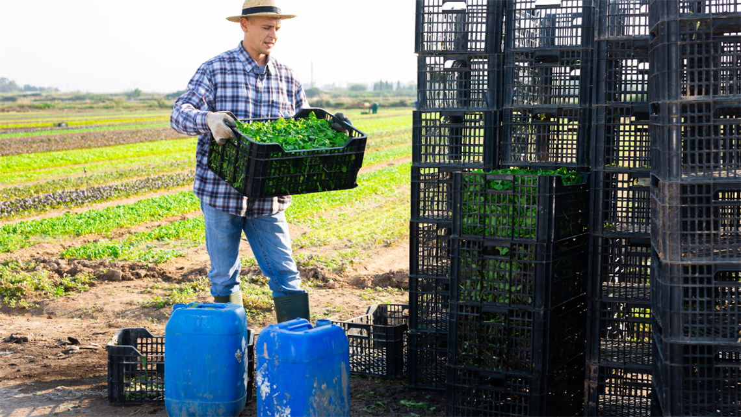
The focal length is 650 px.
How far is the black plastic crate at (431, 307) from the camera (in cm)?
431.2
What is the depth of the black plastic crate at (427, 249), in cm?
431.6
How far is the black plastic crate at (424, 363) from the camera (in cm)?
433.6
